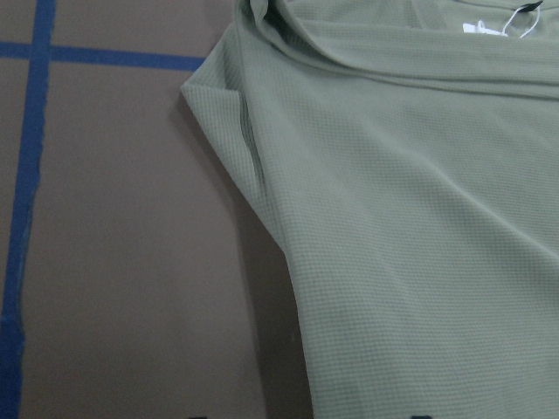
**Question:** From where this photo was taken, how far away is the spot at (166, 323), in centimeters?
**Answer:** 18.0 centimeters

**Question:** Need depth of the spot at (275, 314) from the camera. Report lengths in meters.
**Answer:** 0.194 meters

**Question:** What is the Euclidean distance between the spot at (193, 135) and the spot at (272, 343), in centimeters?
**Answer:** 11.2 centimeters

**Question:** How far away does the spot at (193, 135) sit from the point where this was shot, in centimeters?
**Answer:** 21.3 centimeters

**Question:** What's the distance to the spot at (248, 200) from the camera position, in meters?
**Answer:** 0.205 meters

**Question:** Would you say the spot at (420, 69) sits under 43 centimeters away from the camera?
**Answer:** yep

